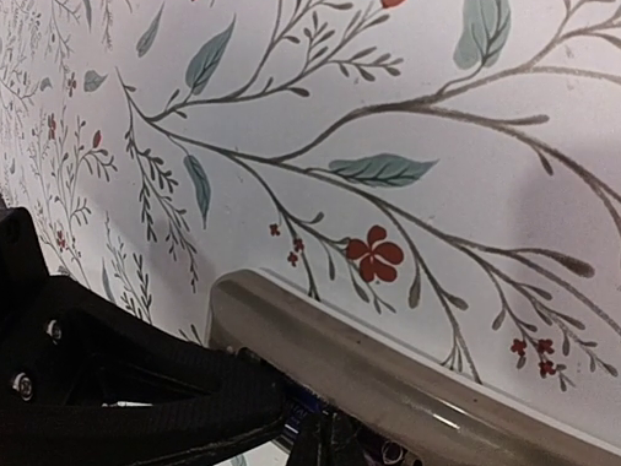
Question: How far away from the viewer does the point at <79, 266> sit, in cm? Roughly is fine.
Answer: 23 centimeters

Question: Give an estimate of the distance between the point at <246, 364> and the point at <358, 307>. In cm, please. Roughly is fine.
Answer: 3 centimeters

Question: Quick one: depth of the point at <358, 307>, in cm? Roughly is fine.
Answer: 11 centimeters

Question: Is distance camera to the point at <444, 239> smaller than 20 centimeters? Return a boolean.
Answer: true

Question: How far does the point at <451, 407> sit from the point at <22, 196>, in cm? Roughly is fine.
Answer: 37 centimeters

